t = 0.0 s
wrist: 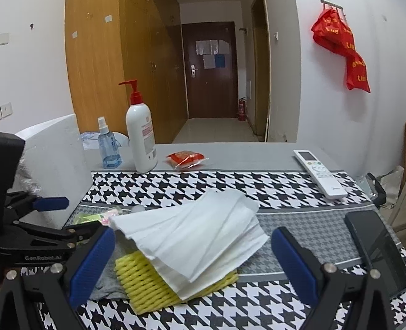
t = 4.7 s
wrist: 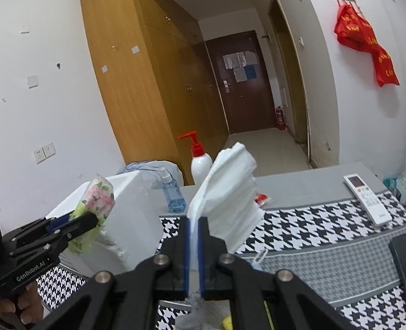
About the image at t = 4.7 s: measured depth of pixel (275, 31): 2.01 m.
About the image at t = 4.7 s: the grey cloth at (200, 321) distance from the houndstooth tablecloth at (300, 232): 0.24 m.
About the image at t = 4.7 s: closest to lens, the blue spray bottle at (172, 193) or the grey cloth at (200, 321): The grey cloth.
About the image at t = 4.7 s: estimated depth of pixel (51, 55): 0.93 m.
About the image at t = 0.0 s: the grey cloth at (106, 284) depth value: 0.15 m.
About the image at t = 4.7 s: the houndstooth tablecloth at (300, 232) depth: 0.31 m.
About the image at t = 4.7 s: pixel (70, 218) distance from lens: 0.16 m.
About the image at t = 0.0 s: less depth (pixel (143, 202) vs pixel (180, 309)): Pixel (180, 309).
